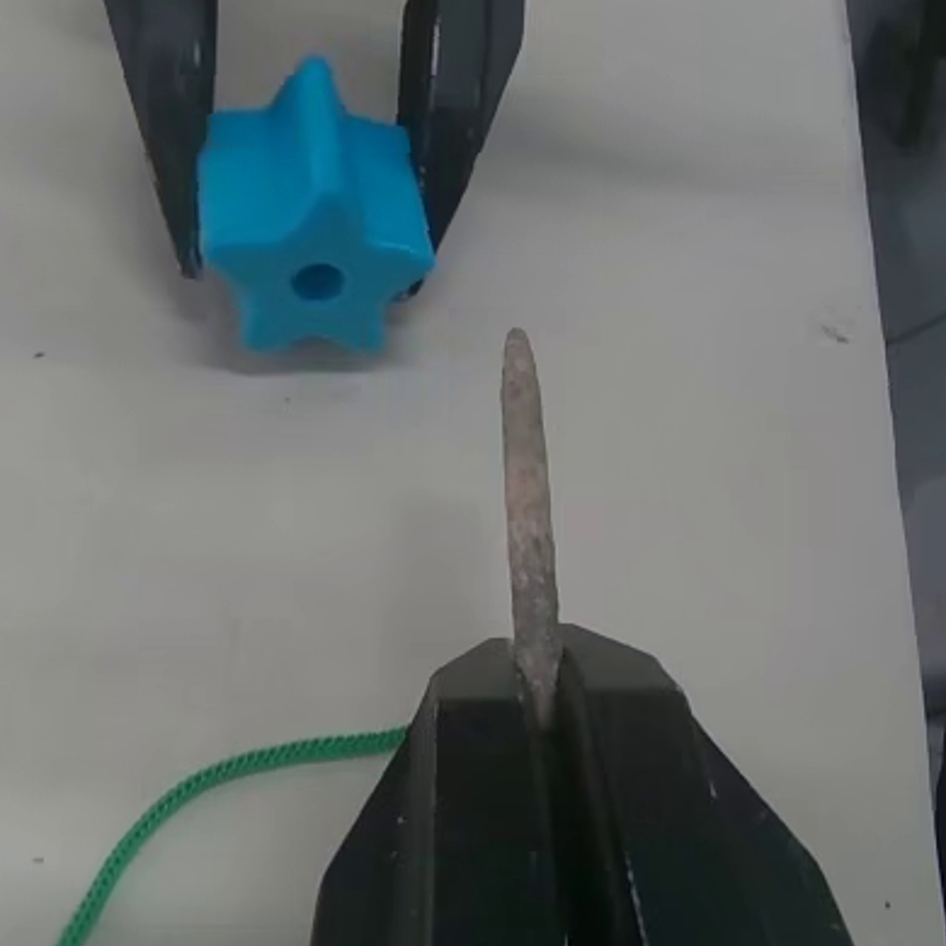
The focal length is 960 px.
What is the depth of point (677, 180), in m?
0.187
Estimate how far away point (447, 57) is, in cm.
13.7
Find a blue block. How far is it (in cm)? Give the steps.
Location: (311, 202)
Edges: (279, 94), (340, 343)
Apparent size = √((340 - 279)² + (343 - 94)²) = 256 px
True size ≈ 3.6 cm
Depth = focal length · true size / apparent size = 960 · 3.6 / 256 = 13.5 cm
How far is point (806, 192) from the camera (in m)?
0.192
